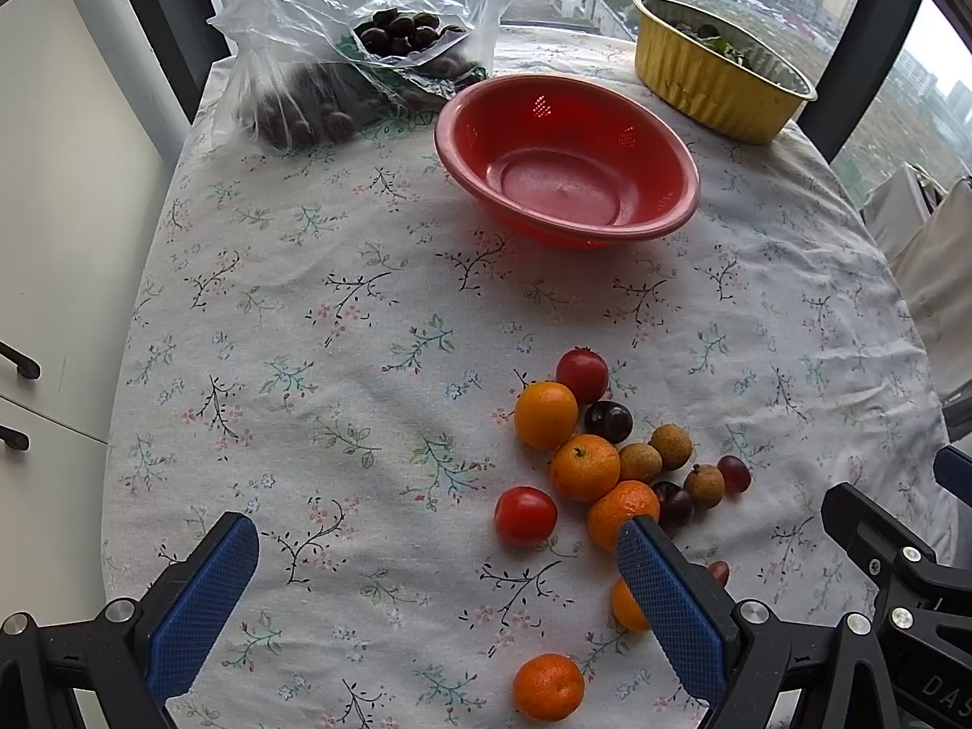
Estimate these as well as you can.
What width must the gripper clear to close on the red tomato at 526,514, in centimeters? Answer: 3.3 centimeters, roughly.
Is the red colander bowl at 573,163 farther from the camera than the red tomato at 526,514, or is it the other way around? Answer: The red colander bowl is deeper.
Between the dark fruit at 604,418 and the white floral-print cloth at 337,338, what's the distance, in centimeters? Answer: My estimate is 16.9 centimeters.
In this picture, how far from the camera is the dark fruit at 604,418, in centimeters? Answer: I'd say 23.0 centimeters.
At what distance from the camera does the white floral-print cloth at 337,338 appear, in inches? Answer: It's roughly 10.7 inches from the lens.
